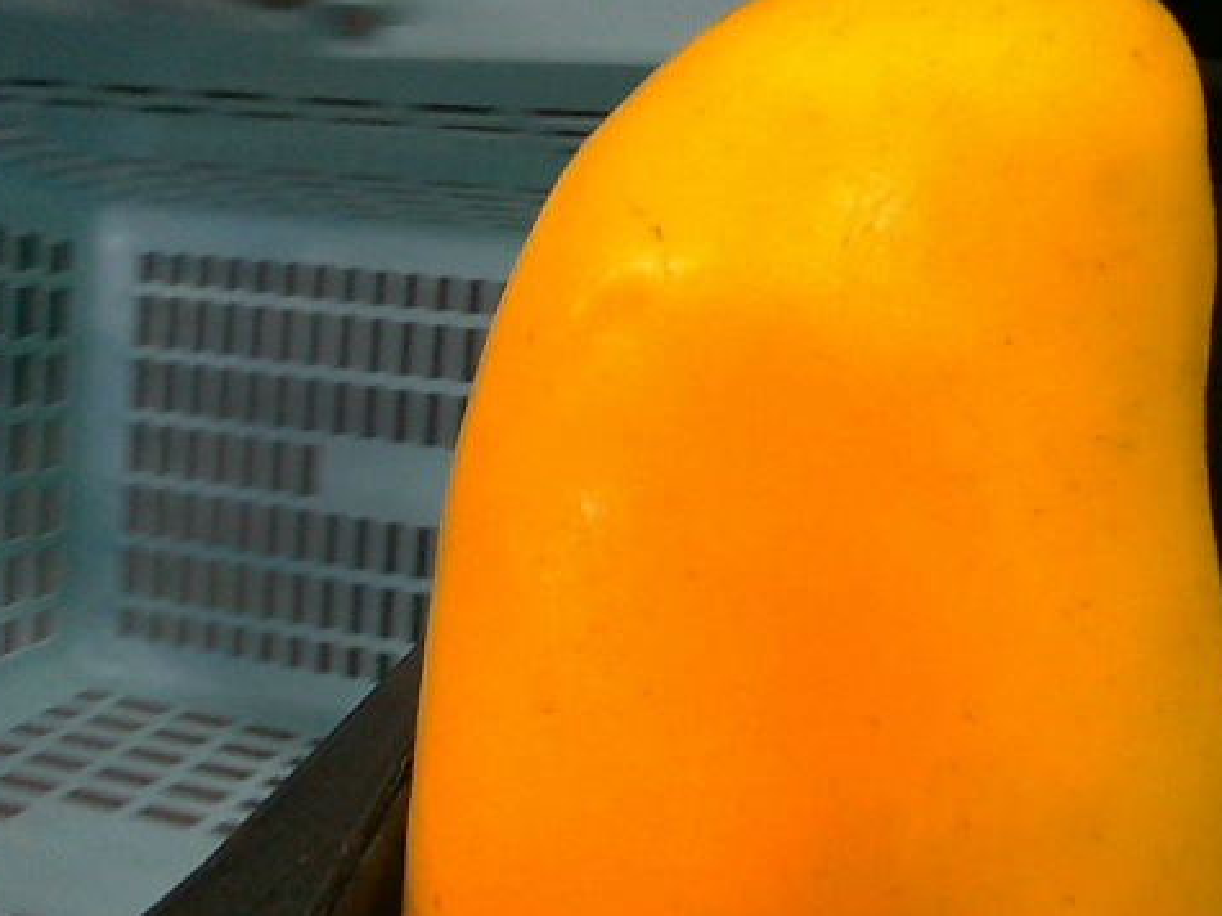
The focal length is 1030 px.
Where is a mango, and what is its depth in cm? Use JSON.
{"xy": [832, 675], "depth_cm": 6.1}
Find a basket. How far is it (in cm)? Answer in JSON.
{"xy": [181, 243], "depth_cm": 40.9}
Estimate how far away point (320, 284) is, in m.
0.407
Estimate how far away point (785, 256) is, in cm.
6.3
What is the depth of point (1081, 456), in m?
0.062
